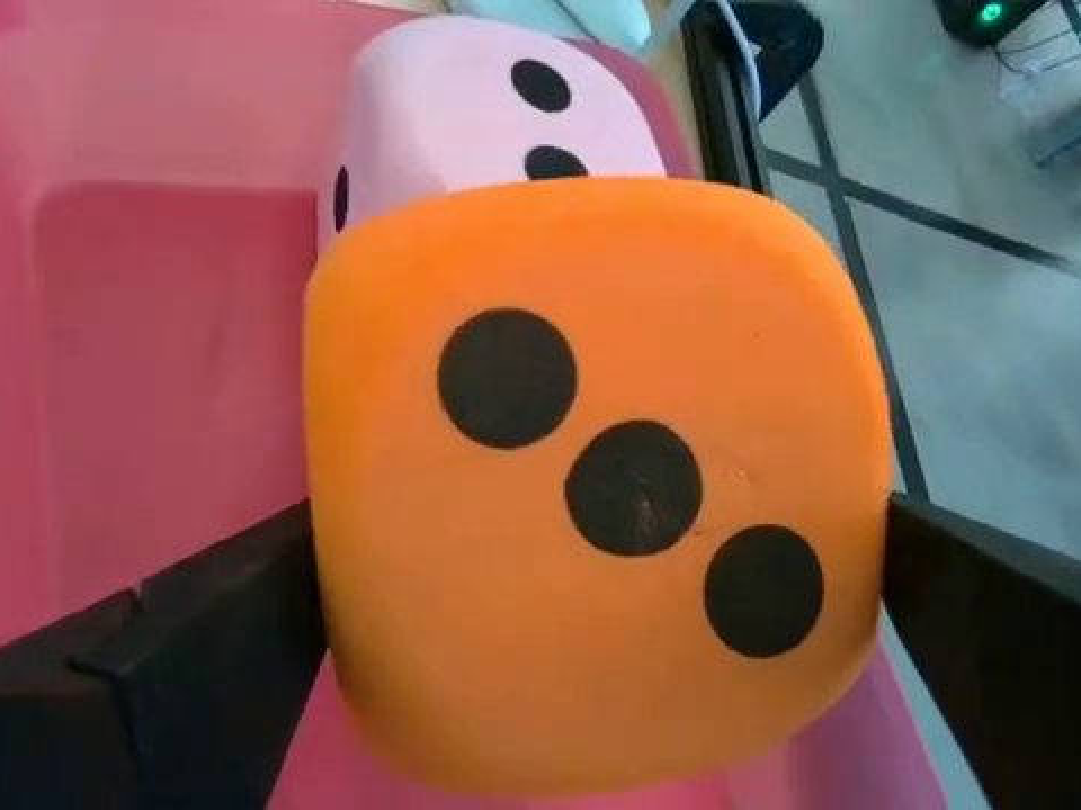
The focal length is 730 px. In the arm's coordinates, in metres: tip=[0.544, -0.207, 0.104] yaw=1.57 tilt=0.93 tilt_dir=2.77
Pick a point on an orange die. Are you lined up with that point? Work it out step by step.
Orange die: pixel (597, 473)
Spot straight below the gripper: (619, 527)
Gap right in the picture: about -0.016 m
Gap up in the picture: about -0.003 m
Picture right, in the arm's axes = (cos(yaw), sin(yaw)) = (cos(1.57), sin(1.57)) = (0.001, 1.000)
Picture up, in the arm's axes = (-sin(yaw), cos(yaw)) = (-1.000, 0.001)
Move = gap right * picture right + gap up * picture up = -0.016 * (0.001, 1.000) + (-0.003) * (-1.000, 0.001) = (0.003, -0.016) m
New position = tip + move = (0.544, -0.207) + (0.003, -0.016) = (0.547, -0.223) m
Distance to move = sqrt(0.003^2 + (-0.016)^2) = 0.016 m
Lined up (within 0.02 m)? 0.016 < 0.02, so yes
